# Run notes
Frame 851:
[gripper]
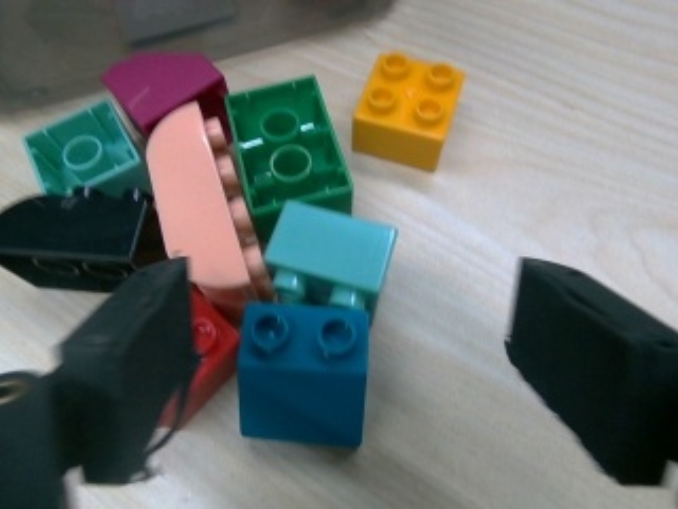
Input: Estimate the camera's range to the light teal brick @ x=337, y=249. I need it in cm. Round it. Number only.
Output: 12
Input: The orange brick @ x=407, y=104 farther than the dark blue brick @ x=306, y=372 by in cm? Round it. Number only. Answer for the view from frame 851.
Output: 5
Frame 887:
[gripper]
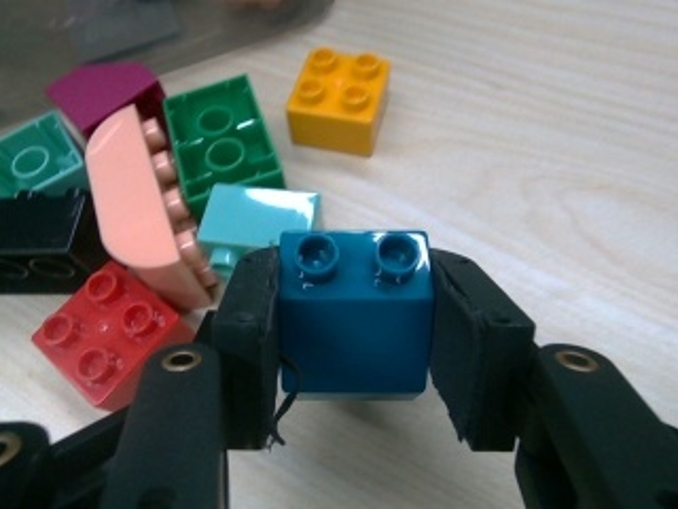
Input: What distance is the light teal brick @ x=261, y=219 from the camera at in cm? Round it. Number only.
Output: 13
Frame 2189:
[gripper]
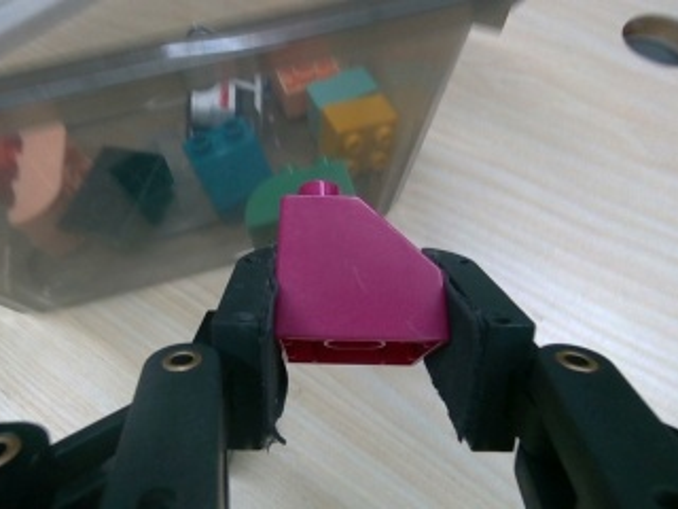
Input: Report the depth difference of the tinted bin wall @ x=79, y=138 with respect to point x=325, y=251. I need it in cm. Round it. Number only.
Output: 2
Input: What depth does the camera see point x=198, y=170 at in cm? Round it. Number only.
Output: 14
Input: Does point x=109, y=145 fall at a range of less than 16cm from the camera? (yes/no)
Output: yes
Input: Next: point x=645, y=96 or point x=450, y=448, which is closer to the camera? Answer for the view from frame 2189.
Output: point x=450, y=448
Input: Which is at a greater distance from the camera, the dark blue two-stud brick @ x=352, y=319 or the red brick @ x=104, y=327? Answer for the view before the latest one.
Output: red brick
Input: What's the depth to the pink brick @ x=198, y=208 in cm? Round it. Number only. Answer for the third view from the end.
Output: 13
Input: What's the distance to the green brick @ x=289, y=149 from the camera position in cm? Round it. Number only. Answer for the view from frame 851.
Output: 15
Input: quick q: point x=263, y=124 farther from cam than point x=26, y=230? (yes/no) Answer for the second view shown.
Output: yes
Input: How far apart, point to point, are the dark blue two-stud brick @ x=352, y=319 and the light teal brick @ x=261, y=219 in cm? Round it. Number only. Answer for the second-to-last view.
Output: 5
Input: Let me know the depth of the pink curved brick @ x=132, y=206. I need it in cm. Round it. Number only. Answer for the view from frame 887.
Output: 13
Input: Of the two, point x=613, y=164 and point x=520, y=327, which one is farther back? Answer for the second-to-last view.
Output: point x=613, y=164
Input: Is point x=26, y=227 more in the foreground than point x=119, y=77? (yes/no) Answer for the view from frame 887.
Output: yes
